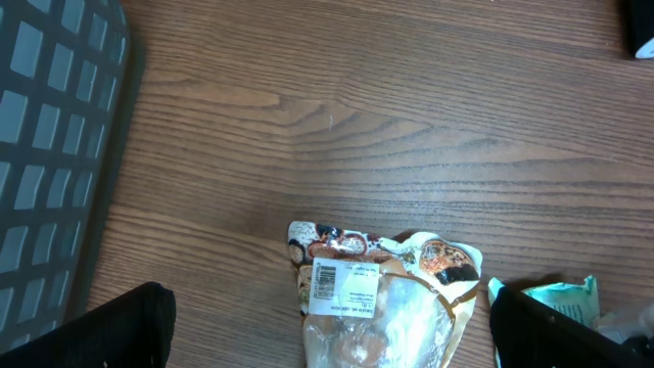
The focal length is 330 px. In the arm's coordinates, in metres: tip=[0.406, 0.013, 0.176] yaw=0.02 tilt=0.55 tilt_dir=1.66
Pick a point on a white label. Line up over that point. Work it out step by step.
White label: pixel (343, 280)
Going straight down, the gripper lands at: (335, 248)
Gap right in the image ≈ 0.007 m
Gap up in the image ≈ -0.022 m
Image right, in the arm's axes = (cos(yaw), sin(yaw)) = (cos(0.02), sin(0.02)) = (1.000, 0.020)
Image up, in the arm's axes = (-sin(yaw), cos(yaw)) = (-0.020, 1.000)
Move = gap right × image right + gap up × image up = 0.007 × (1.000, 0.020) + (-0.022) × (-0.020, 1.000) = (0.007, -0.022) m
Target = tip + move = (0.406, 0.013) + (0.007, -0.022) = (0.413, -0.009) m
Distance to move = √(0.007² + (-0.022)²) = 0.023 m
Lined up before moving (within 0.02 m)? 0.023 ≥ 0.02, so no
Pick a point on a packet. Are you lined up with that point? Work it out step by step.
Packet: pixel (386, 290)
Going straight down, the gripper lands at: (335, 248)
Gap right in the image ≈ 0.039 m
Gap up in the image ≈ -0.032 m
Image right, in the arm's axes = (cos(yaw), sin(yaw)) = (cos(0.02), sin(0.02)) = (1.000, 0.020)
Image up, in the arm's axes = (-sin(yaw), cos(yaw)) = (-0.020, 1.000)
Move = gap right × image right + gap up × image up = 0.039 × (1.000, 0.020) + (-0.032) × (-0.020, 1.000) = (0.040, -0.031) m
Target = tip + move = (0.406, 0.013) + (0.040, -0.031) = (0.446, -0.018) m
Distance to move = √(0.040² + (-0.031)²) = 0.051 m
Lined up (within 0.02 m)? 0.051 ≥ 0.02, so no
